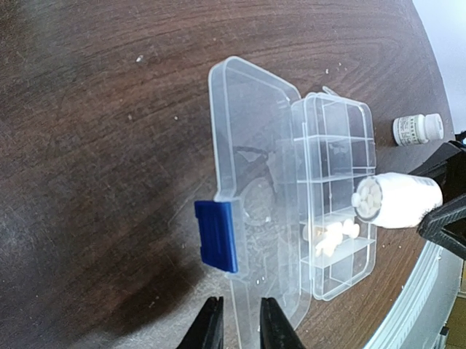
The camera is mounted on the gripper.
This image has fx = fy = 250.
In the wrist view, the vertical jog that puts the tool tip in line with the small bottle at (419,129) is 2.2 inches up.
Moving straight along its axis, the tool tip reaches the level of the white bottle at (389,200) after 1.3 inches.
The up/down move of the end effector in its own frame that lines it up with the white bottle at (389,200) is 1.3 inches up.
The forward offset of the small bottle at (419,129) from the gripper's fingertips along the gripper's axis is 5.1 inches.
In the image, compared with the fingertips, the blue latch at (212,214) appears higher.
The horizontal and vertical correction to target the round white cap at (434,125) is 7.1 inches to the right and 2.5 inches up.
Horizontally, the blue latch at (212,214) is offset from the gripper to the left.
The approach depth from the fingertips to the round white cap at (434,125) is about 4.8 inches.
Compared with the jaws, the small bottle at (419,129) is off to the right.
